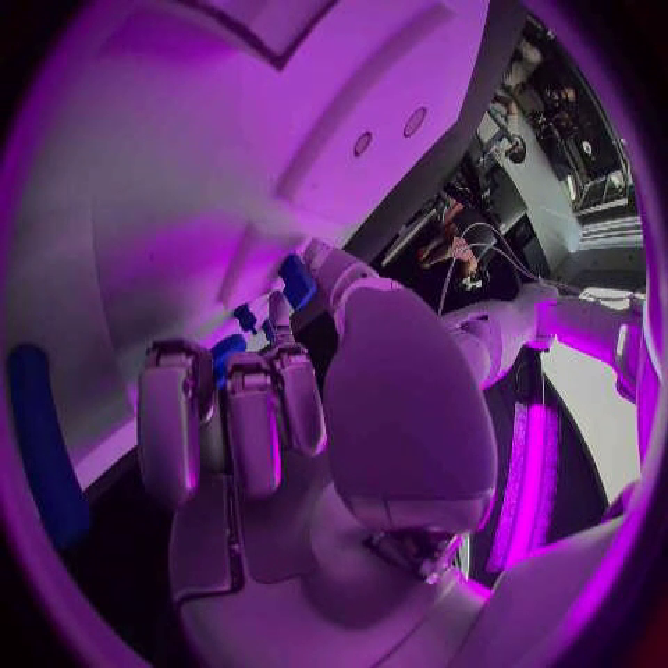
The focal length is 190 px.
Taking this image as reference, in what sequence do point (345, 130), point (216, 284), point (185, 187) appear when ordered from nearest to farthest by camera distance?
1. point (185, 187)
2. point (345, 130)
3. point (216, 284)

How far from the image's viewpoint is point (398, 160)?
0.406 feet

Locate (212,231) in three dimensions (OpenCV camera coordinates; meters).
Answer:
(-0.048, -0.034, 0.065)

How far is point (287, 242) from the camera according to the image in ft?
0.374

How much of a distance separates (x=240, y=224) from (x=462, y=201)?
62.3cm

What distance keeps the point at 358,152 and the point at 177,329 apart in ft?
0.416

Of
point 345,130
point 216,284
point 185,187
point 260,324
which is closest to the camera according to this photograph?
point 185,187

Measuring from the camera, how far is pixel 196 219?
0.179 ft

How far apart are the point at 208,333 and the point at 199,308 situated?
0.118 ft

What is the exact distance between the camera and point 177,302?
0.244 feet

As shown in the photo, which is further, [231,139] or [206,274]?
[206,274]

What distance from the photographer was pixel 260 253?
10.1 centimetres

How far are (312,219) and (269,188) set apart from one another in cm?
4.8

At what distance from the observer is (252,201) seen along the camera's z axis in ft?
0.230

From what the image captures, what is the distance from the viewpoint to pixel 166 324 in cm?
7.6

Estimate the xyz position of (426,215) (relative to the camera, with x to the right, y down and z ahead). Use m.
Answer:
(0.715, -0.697, 1.162)

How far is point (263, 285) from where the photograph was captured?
131 mm

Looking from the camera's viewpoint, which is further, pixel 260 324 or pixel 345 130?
pixel 260 324

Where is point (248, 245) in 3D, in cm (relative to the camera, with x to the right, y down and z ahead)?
(-4.1, -3.6, 8.7)

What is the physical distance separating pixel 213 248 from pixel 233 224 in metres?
0.012

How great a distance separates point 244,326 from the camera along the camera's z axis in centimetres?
14.2

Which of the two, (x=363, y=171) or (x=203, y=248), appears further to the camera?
(x=363, y=171)
